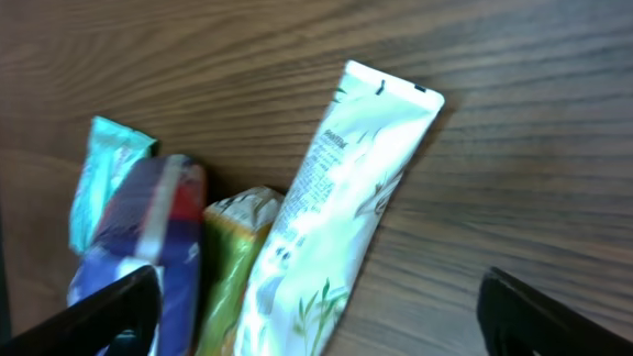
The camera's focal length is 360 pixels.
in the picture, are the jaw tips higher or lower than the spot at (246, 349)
higher
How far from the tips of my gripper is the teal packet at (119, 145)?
26.7 centimetres
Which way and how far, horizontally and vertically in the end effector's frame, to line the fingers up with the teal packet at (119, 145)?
16.9 centimetres to the left and 4.5 centimetres down
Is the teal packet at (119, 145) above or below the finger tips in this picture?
above
